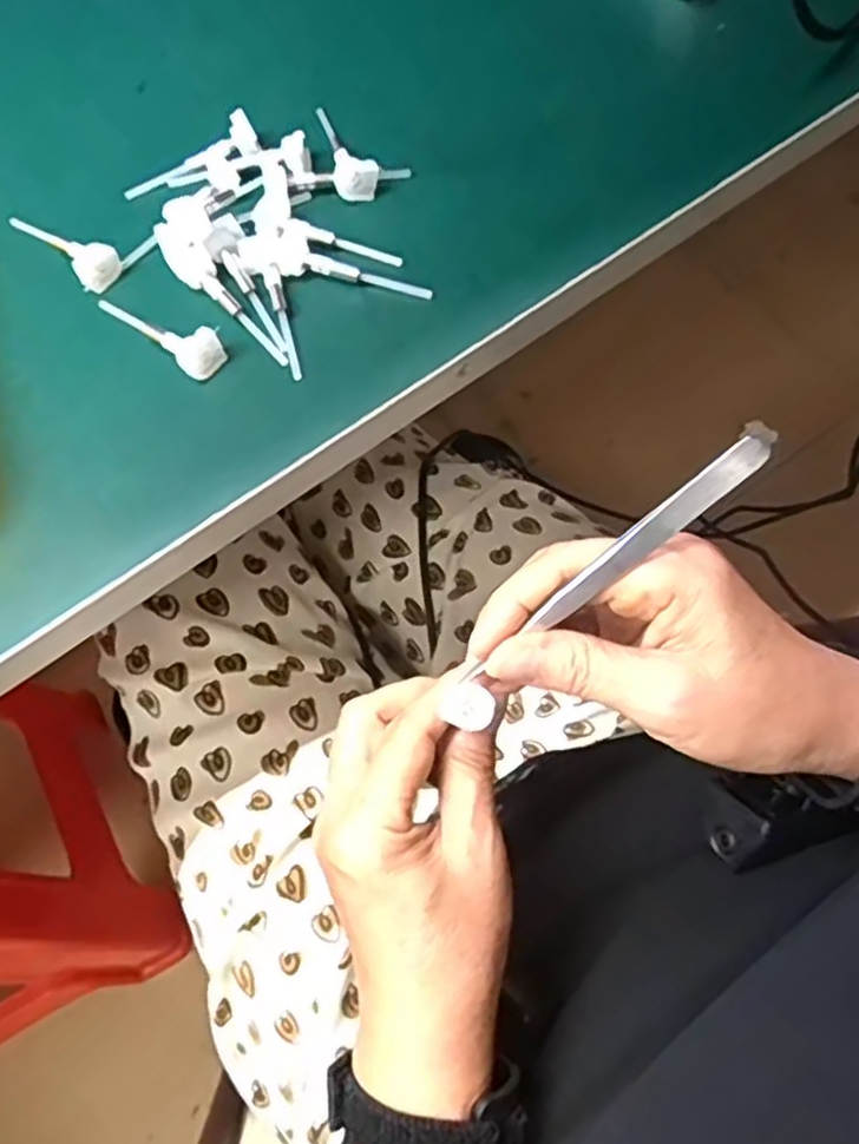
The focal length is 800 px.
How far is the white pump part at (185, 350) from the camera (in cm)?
32.8
